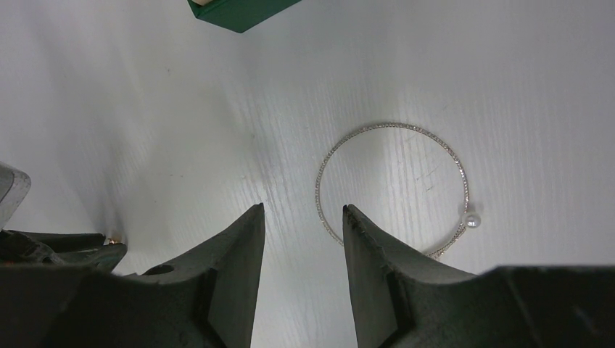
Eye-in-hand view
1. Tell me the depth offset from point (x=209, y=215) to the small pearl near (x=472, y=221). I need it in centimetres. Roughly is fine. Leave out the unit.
-4
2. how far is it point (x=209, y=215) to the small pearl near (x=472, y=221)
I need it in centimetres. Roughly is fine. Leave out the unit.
20
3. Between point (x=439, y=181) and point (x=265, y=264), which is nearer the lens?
point (x=439, y=181)
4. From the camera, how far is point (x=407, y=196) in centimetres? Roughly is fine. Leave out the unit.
22
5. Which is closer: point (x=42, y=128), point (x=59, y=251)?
point (x=59, y=251)
